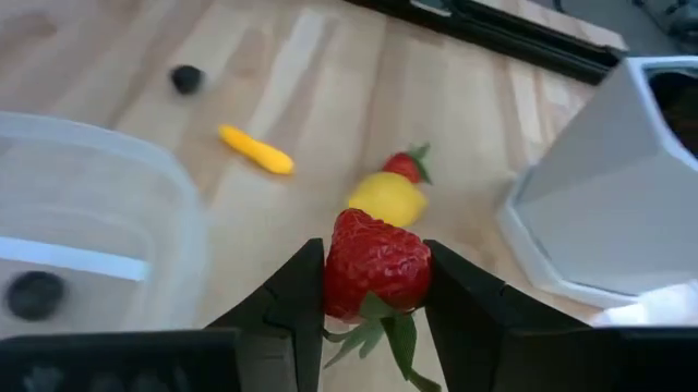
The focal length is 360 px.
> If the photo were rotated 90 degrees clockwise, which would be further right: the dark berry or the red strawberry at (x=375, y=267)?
the dark berry
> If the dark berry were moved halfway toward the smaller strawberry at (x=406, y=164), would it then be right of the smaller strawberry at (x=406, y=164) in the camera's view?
no
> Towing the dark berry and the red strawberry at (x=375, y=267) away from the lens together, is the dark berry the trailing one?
no
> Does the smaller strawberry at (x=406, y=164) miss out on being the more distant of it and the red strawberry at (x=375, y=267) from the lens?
no
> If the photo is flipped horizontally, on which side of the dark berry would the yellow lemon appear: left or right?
left
